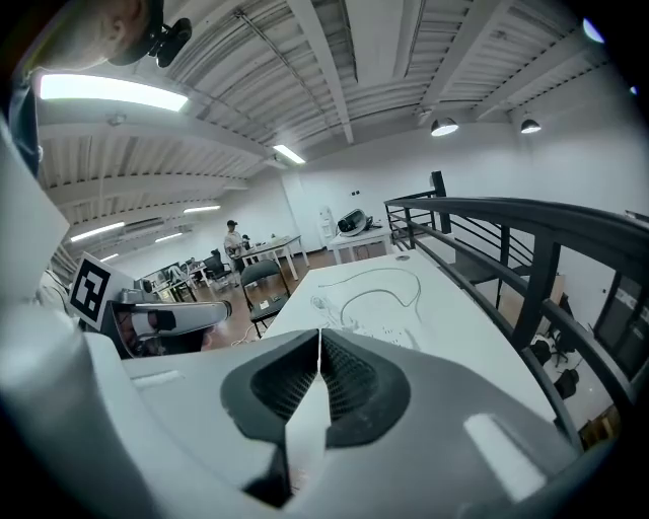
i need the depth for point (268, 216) 438 centimetres.
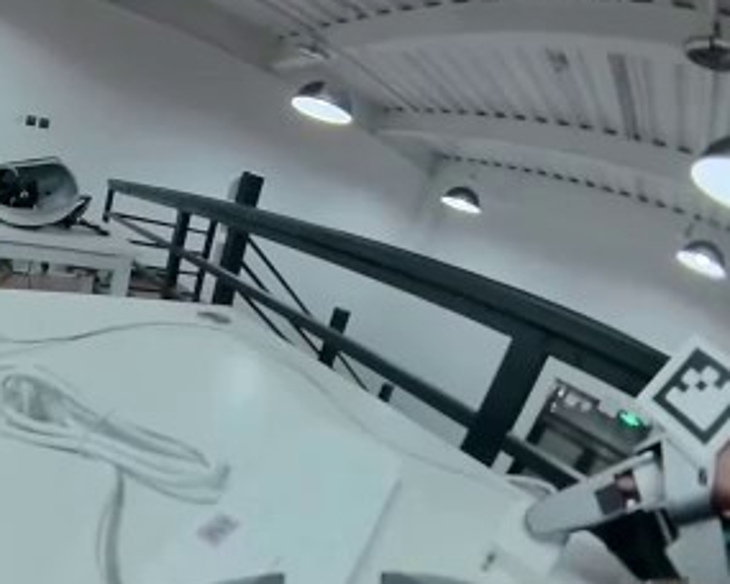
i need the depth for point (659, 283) 422 centimetres.
